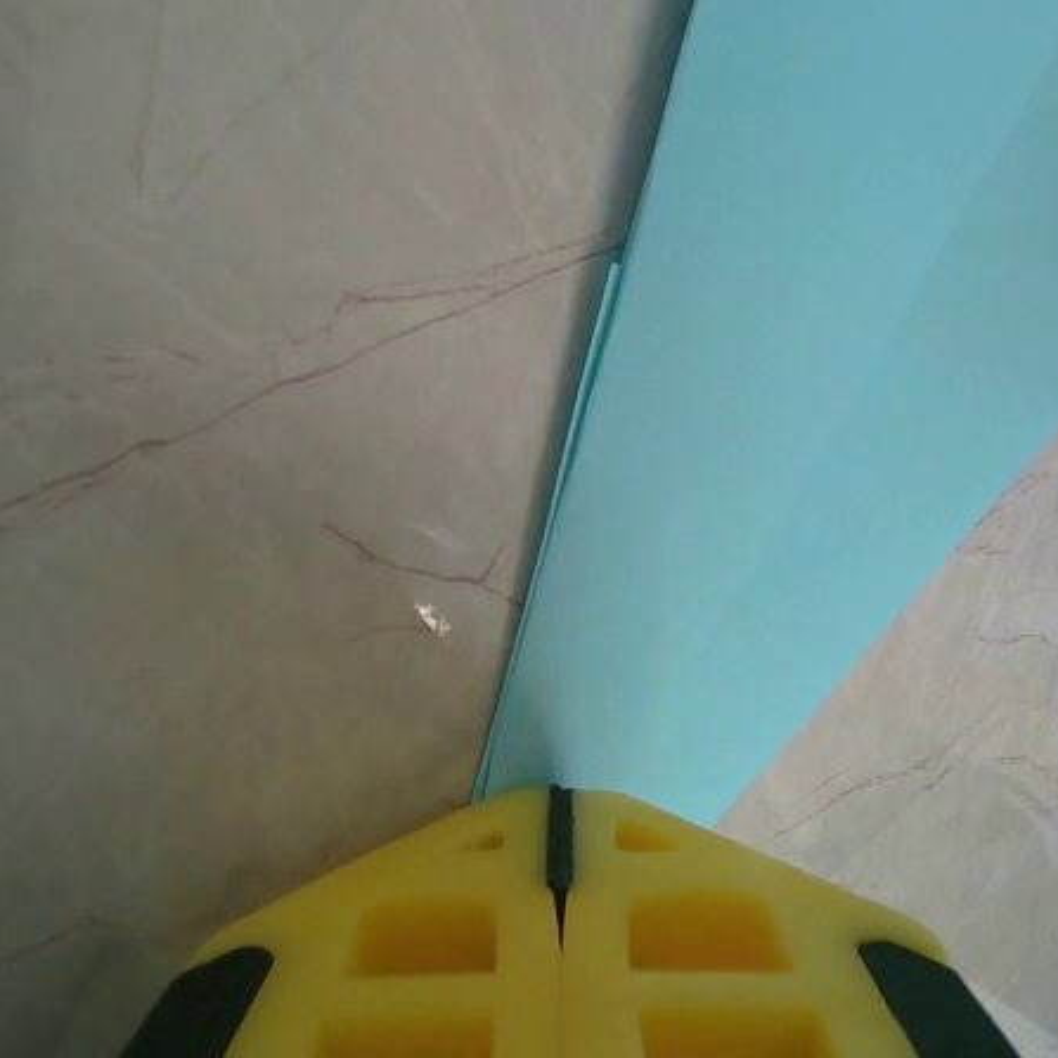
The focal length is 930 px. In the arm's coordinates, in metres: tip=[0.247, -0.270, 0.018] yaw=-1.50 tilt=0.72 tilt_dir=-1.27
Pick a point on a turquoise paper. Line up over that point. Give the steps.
Turquoise paper: pixel (914, 112)
Where the gripper would land: (540, 830)
Offset right in the picture: about 0.050 m
Offset up in the picture: about 0.071 m
Picture right, in the arm's axes = (cos(yaw), sin(yaw)) = (cos(-1.50), sin(-1.50)) = (0.071, -0.997)
Picture up, in the arm's axes = (-sin(yaw), cos(yaw)) = (0.997, 0.071)
Move = offset right * picture right + offset up * picture up = 0.050 * (0.071, -0.997) + 0.071 * (0.997, 0.071) = (0.074, -0.045) m
Target = tip + move = (0.247, -0.270) + (0.074, -0.045) = (0.321, -0.315) m
Distance to move = sqrt(0.074^2 + (-0.045)^2) = 0.087 m
Lined up already (within 0.02 m)? 0.087 >= 0.02, so no
